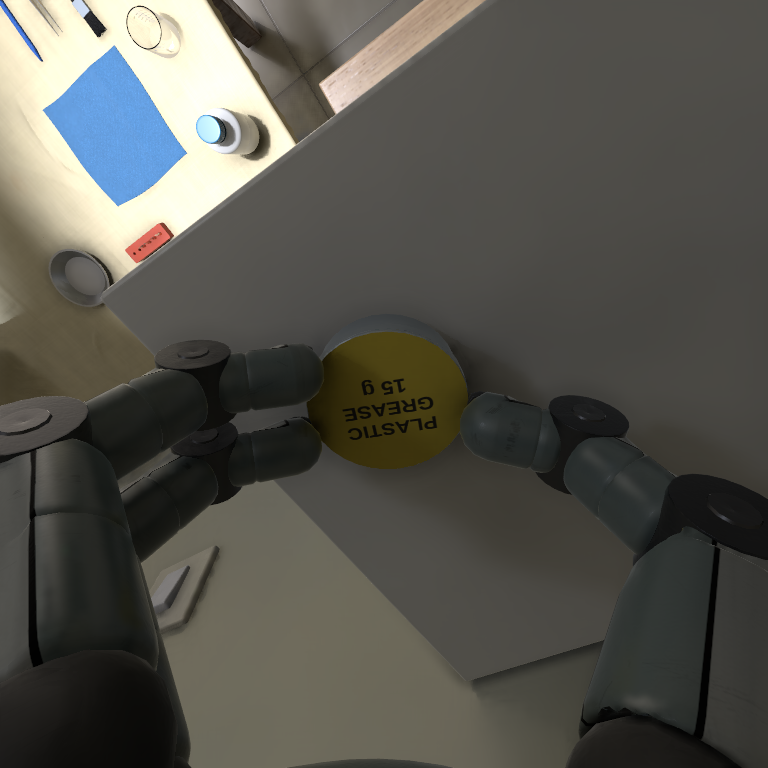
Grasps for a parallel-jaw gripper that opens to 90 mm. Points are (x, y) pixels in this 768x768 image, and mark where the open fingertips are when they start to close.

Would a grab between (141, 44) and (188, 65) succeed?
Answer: No

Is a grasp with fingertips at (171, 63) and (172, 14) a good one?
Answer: Yes

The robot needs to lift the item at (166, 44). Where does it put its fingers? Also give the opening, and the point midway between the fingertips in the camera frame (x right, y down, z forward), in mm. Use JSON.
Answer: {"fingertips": [[150, 32], [190, 51]], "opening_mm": 52, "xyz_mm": [-279, -447, 549]}

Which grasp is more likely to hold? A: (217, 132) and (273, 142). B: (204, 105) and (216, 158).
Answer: B

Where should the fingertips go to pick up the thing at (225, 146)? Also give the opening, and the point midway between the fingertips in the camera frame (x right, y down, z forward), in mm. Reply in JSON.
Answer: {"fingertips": [[220, 106], [223, 156]], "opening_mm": 55, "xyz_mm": [-205, -319, 531]}

